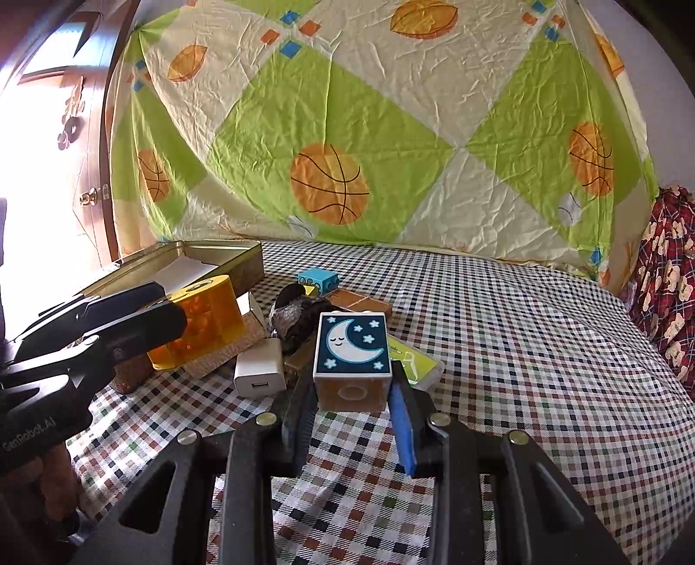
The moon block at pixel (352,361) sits 10.5cm from the camera.
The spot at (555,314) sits 28.5cm from the camera.
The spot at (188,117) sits 43.4cm from the camera.
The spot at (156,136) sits 46.8cm from the camera.
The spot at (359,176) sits 44.6cm from the camera.
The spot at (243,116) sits 42.4cm from the camera.
